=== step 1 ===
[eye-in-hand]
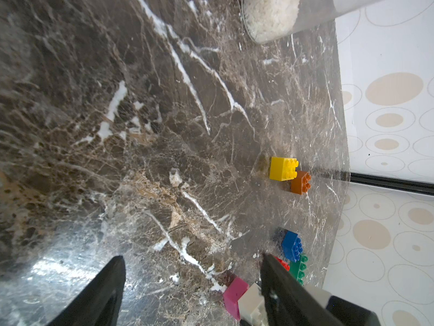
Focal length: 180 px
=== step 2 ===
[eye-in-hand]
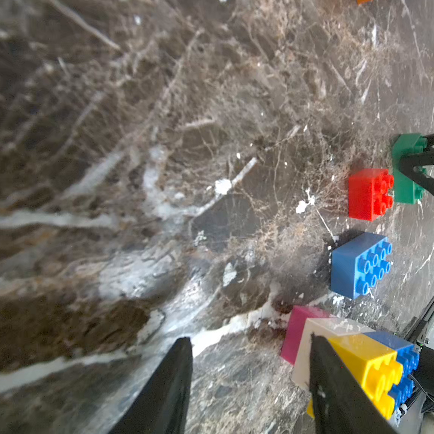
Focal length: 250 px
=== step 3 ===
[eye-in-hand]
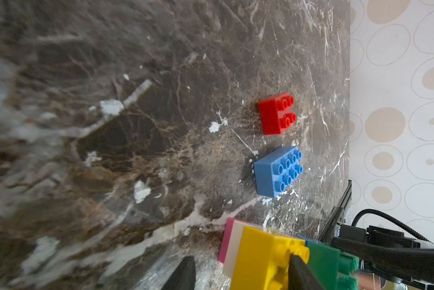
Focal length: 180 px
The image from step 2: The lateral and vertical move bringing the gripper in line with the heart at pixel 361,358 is 1.9 in right and 0.6 in down.
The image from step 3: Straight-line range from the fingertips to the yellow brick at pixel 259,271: 0.6 in.
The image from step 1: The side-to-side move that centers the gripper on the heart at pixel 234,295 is 2.1 in right.
